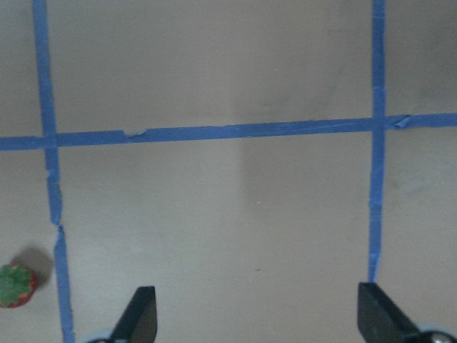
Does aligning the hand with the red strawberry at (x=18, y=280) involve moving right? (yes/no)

No

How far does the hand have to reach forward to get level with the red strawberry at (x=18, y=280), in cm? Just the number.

6.7

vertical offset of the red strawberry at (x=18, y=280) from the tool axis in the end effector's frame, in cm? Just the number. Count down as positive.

2.5

